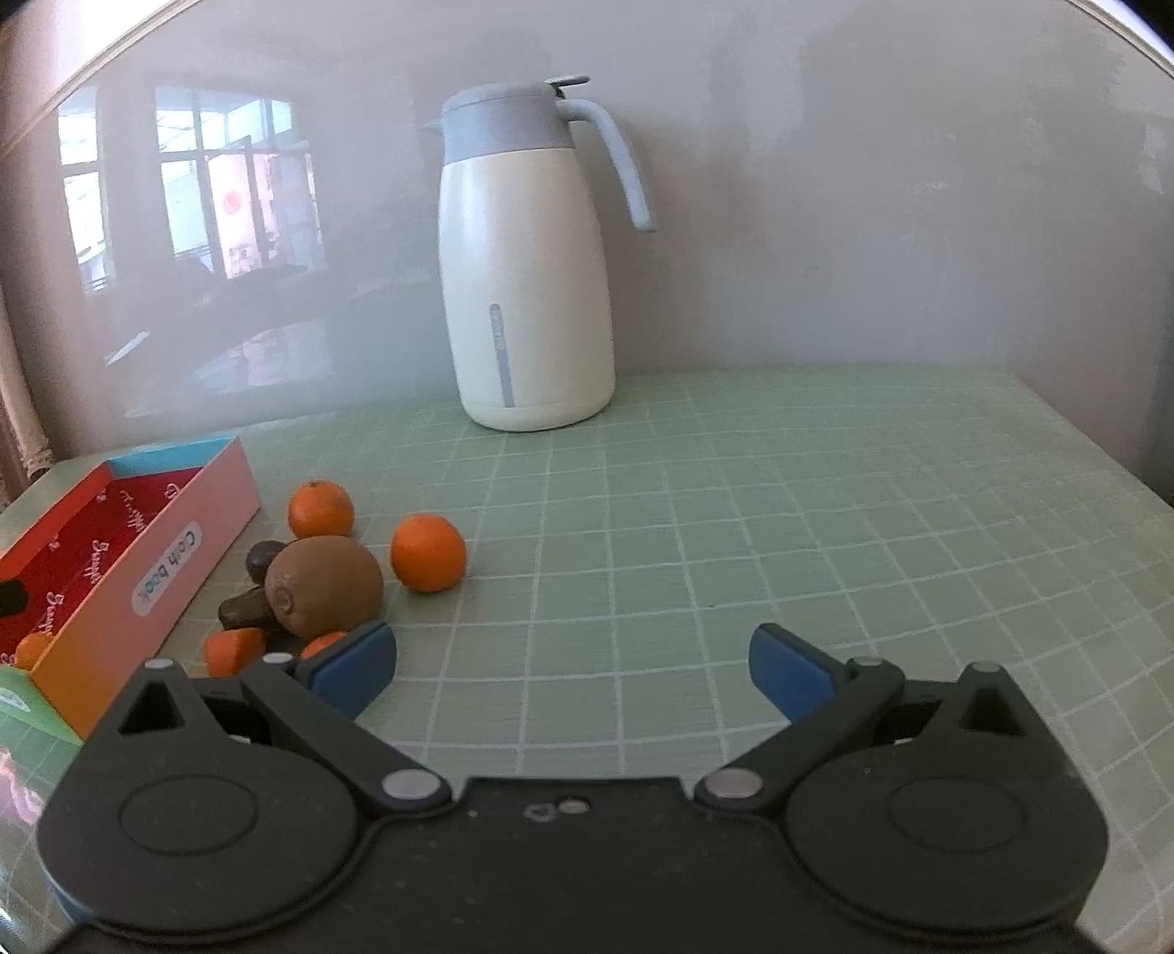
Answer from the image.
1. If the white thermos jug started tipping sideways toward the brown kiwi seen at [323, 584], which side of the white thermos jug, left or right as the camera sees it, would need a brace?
left
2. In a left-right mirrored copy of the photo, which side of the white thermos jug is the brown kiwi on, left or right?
right
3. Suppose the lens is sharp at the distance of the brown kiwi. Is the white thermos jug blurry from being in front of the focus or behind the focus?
behind the focus
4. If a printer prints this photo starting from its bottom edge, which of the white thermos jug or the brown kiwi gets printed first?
the brown kiwi
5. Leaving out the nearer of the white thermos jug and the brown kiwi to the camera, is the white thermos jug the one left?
yes
